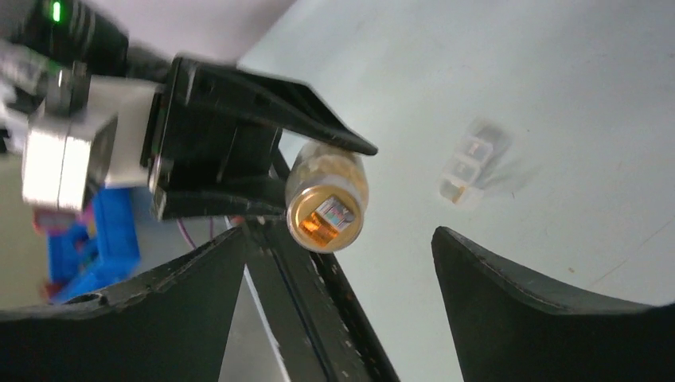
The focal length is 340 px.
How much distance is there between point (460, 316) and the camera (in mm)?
116

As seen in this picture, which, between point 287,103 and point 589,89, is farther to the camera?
point 589,89

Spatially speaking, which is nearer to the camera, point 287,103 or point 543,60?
point 287,103

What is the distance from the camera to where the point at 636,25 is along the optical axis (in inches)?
14.97

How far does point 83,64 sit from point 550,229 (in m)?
0.441

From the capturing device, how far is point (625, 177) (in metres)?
0.355

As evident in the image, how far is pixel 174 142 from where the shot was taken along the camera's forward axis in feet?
0.645

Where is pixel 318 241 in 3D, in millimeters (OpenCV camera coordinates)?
(-11, 25, 178)

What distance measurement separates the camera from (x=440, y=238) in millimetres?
138

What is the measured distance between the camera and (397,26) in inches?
21.30

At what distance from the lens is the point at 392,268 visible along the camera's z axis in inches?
18.14

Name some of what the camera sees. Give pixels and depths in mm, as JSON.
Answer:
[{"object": "white pill box", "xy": [474, 167], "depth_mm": 435}]

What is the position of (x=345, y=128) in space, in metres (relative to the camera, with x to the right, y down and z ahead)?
(0.004, -0.044, 0.235)

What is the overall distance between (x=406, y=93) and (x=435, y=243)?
405 millimetres

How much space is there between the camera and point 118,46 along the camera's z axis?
0.217 metres

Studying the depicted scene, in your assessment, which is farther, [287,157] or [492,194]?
[287,157]

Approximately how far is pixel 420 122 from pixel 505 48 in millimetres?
143

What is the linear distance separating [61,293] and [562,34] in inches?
39.13
